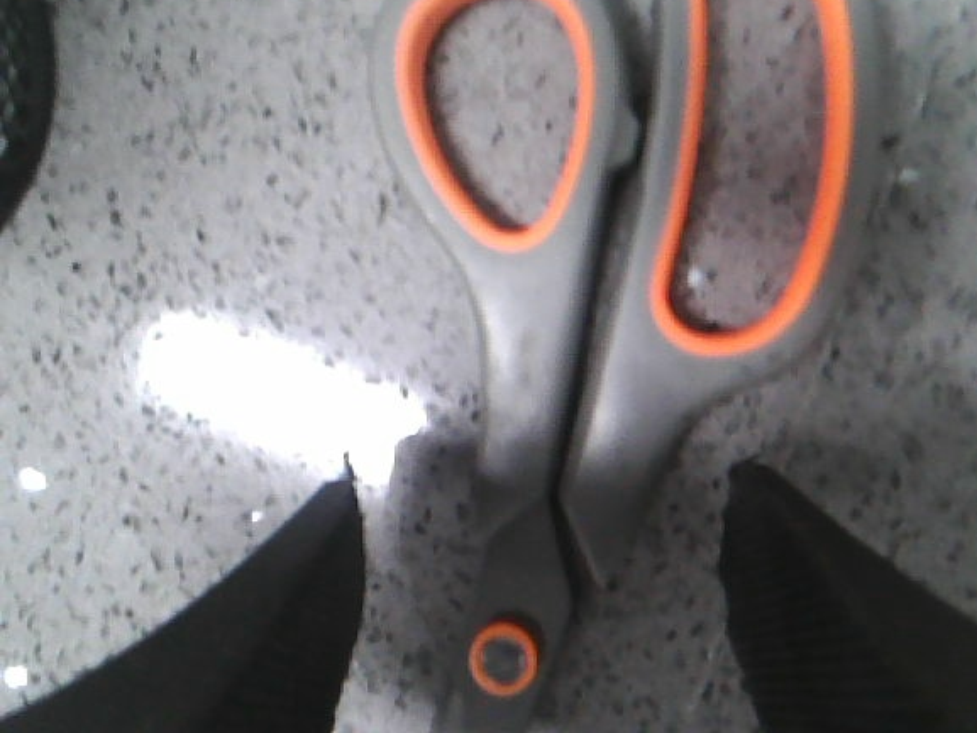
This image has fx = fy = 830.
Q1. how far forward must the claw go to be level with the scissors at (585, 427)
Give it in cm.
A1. 1.5 centimeters in the pointing direction.

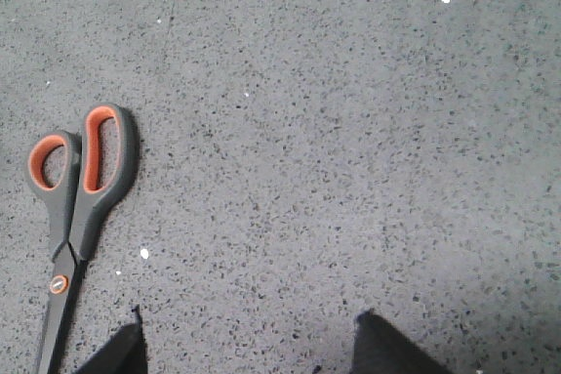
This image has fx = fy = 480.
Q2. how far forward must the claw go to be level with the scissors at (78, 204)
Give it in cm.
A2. 17.4 centimeters in the pointing direction.

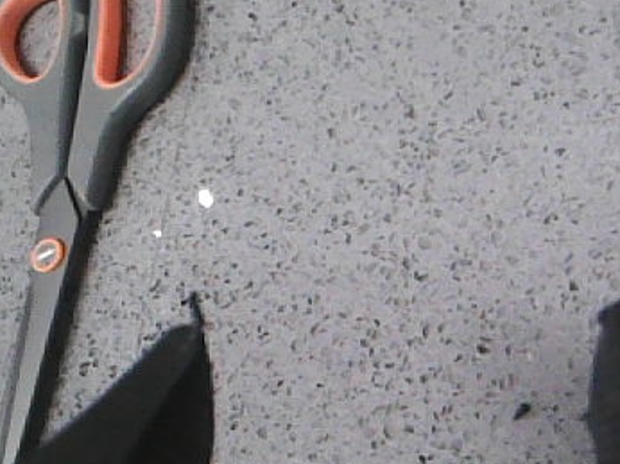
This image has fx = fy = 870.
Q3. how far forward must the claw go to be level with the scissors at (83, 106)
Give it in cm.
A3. 17.4 centimeters in the pointing direction.

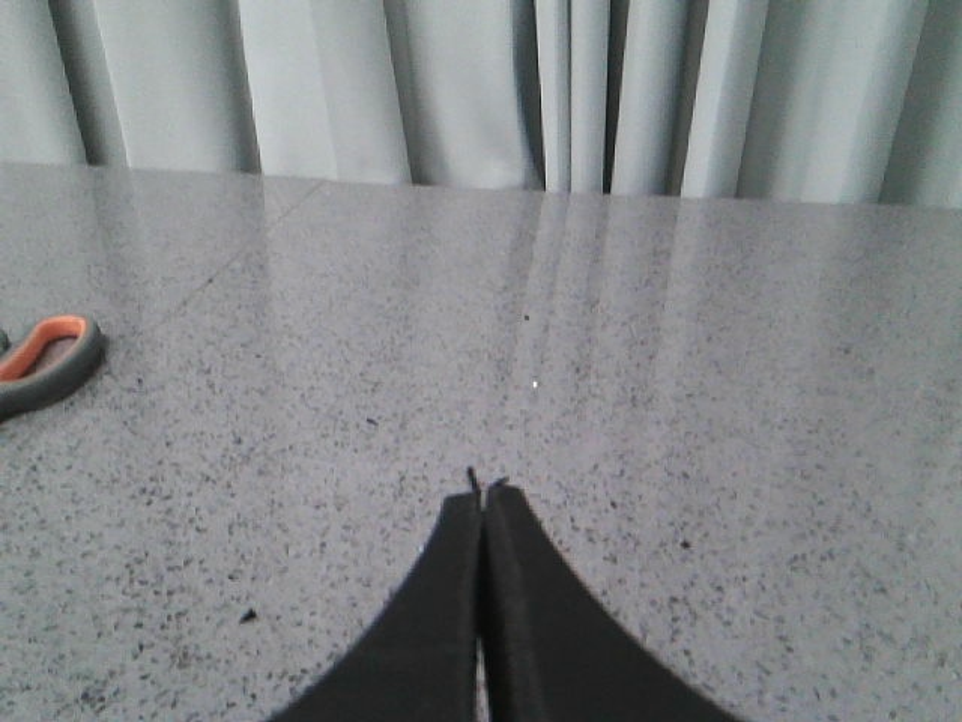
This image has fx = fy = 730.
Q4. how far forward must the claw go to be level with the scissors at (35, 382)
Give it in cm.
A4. 17.5 centimeters in the pointing direction.

